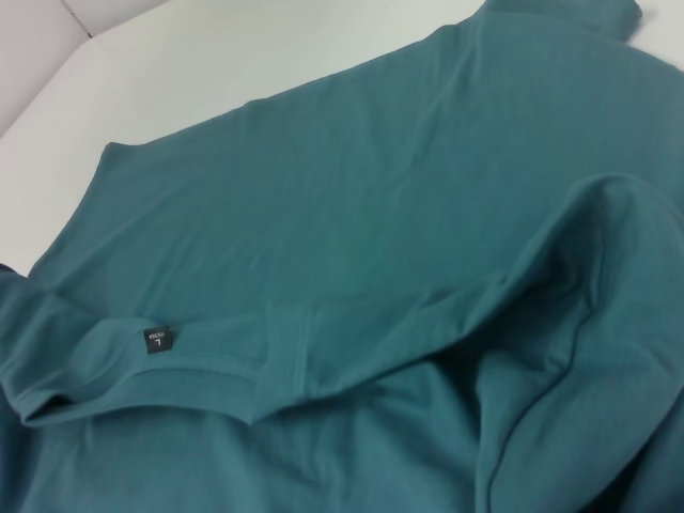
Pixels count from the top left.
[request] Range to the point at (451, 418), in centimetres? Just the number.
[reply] 28.1
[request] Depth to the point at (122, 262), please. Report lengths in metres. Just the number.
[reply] 0.529
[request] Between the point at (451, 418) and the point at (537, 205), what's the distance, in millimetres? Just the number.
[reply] 130
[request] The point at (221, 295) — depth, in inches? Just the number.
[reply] 17.0
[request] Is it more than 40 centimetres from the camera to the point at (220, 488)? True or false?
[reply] False.
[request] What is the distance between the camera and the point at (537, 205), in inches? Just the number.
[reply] 13.7
